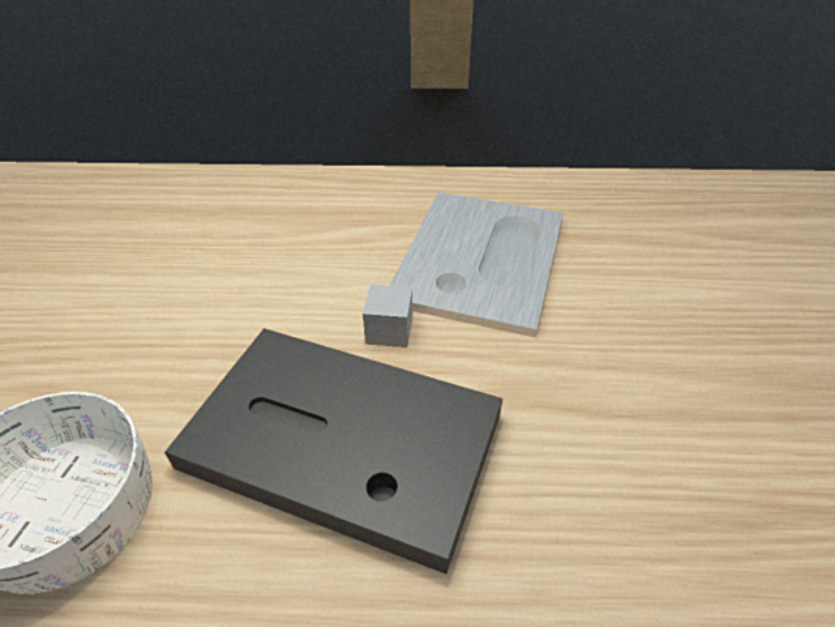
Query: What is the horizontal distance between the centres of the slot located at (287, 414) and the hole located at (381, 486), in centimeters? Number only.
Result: 9
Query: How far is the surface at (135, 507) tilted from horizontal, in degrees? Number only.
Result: 83
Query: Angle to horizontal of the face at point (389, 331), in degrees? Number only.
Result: 90
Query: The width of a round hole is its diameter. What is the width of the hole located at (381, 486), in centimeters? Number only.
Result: 2
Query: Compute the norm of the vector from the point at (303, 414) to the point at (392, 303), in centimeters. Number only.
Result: 12
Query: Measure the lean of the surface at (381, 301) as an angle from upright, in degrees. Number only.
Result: 90
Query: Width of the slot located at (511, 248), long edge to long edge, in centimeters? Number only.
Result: 5
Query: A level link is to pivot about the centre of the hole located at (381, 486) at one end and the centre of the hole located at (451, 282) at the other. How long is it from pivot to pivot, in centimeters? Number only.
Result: 22
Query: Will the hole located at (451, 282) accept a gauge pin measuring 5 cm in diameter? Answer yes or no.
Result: No.
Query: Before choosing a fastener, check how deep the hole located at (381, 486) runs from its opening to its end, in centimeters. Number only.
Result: 2
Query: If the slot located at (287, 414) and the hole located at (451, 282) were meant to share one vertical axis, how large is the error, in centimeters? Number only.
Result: 20
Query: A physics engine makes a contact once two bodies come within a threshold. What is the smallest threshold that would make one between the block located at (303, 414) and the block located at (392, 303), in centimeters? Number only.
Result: 3
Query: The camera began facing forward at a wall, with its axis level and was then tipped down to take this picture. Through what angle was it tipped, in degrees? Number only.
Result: 44
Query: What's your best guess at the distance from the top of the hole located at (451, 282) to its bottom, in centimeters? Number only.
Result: 1
